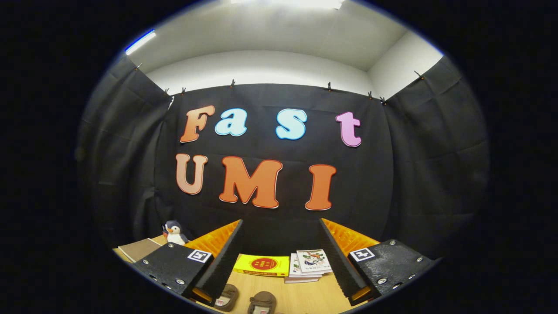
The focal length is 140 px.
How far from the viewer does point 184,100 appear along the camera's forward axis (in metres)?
0.98

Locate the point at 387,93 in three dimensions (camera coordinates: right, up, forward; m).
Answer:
(1.190, 0.912, 1.117)

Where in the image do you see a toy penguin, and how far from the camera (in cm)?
(175, 233), 52.9 cm

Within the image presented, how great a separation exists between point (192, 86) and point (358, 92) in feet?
6.18

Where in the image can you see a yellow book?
(262, 265)

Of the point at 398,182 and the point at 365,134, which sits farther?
the point at 365,134

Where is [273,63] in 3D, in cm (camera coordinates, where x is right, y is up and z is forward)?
(-11.4, 133.4, 128.0)

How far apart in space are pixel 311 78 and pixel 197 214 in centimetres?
174.2

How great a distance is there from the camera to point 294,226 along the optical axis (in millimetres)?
751

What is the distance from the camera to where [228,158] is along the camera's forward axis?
0.84m

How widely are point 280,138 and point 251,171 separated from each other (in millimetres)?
289

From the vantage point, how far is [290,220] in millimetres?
760

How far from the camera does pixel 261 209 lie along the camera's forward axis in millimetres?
780

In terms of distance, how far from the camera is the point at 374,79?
50.47 inches

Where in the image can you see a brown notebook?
(139,248)

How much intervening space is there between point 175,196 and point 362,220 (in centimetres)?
133.9

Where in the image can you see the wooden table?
(301, 294)

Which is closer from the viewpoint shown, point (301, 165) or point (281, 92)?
point (301, 165)

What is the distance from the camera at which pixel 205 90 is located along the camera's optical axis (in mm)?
1006

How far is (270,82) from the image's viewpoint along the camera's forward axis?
119.6 centimetres

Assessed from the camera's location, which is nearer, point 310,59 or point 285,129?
point 285,129
